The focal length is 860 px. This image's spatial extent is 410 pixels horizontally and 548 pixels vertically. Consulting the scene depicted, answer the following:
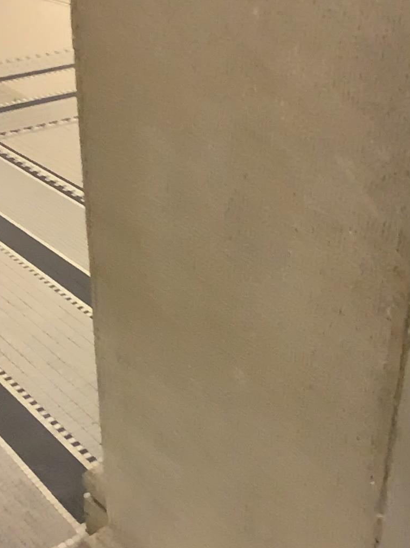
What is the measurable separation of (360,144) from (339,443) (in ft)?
1.19

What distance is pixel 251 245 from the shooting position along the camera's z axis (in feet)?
3.42

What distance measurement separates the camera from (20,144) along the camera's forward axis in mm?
4413

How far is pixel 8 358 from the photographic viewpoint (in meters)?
2.68

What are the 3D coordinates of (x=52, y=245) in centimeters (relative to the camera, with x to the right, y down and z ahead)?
(-62, -12, 347)

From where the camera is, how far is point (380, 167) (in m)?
0.85

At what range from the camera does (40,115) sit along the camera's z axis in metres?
4.72

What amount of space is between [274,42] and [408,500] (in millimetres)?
557

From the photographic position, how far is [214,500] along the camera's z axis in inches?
51.0

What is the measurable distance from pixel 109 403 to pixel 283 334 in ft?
1.72

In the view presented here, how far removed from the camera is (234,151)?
1017mm

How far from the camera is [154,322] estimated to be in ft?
4.19

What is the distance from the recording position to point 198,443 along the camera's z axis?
1.28 m

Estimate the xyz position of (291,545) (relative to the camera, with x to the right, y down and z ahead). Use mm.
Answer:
(118, 369, 1169)

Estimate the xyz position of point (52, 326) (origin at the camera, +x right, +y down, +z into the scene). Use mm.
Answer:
(-513, 175, 2861)
